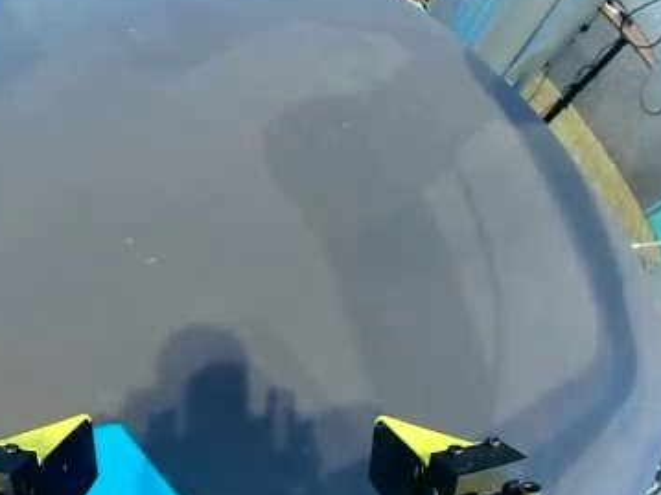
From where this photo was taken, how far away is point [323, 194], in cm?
Approximately 36cm.
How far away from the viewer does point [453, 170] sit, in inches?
That's 16in.
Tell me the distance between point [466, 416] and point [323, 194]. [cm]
I'd say 24cm.
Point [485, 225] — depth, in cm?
It's roughly 40cm from the lens.
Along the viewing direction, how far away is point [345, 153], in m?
Approximately 0.38m.
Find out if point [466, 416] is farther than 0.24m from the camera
Yep
